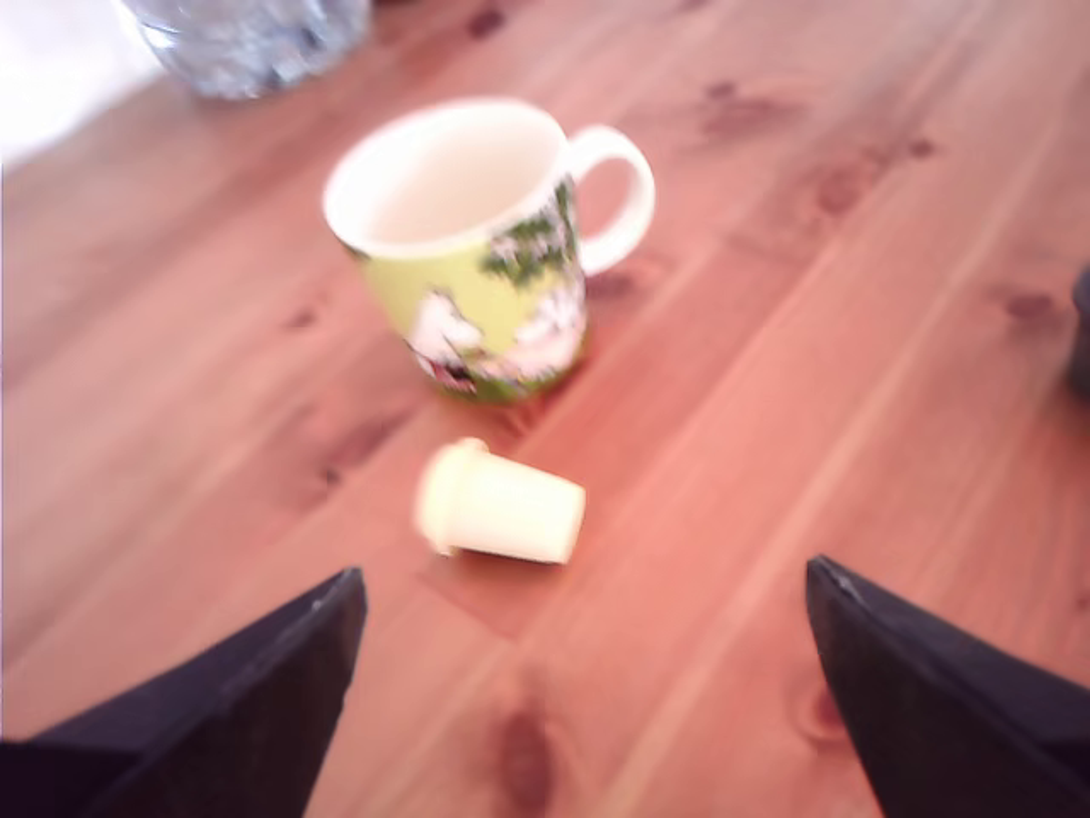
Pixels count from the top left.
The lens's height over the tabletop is 21.0 cm.
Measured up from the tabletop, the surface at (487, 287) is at 5.8 cm.
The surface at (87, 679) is 0.0 cm above the tabletop.
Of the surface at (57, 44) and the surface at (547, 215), the surface at (57, 44) is lower.
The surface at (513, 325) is 3.8 cm above the tabletop.
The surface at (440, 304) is 5.6 cm above the tabletop.
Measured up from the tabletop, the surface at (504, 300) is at 5.1 cm.
